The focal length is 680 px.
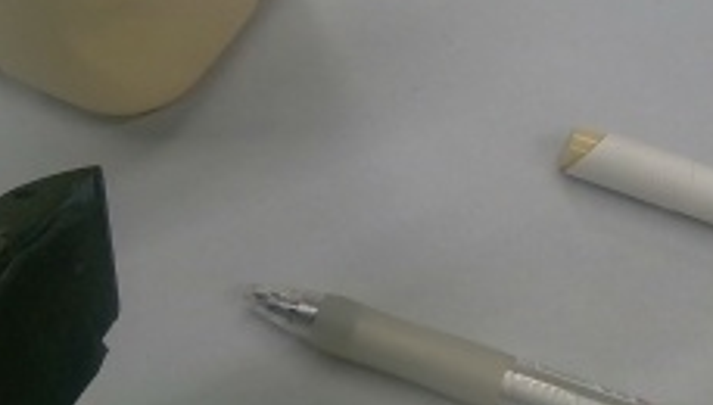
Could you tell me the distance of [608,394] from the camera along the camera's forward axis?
13.5cm

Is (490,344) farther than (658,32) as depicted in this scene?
No

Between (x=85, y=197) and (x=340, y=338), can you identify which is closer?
(x=85, y=197)

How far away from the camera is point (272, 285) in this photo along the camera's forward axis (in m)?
0.147

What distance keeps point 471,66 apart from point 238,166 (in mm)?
68

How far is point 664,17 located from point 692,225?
0.069 meters

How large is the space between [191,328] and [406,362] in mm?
45

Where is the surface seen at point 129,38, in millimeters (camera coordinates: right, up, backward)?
(-46, 33, -136)

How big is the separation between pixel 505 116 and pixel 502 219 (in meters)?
0.030

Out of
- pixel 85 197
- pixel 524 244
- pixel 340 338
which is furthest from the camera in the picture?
pixel 524 244

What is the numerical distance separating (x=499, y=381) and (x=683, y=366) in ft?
0.143

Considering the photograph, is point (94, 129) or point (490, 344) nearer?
point (490, 344)

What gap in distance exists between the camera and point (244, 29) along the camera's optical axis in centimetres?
18.3

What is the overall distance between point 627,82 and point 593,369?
82 mm

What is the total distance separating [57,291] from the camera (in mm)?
77

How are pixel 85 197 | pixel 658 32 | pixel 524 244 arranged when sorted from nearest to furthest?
pixel 85 197, pixel 524 244, pixel 658 32

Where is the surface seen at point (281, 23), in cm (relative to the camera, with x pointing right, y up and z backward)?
(-2.0, 4.9, -18.4)

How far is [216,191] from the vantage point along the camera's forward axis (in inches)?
6.22

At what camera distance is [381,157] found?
6.51 inches

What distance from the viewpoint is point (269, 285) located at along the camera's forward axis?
0.481 ft

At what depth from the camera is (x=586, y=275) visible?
0.153 meters

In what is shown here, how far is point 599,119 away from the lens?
0.175 metres

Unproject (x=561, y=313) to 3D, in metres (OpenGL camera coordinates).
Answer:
(0.045, -0.024, -0.148)
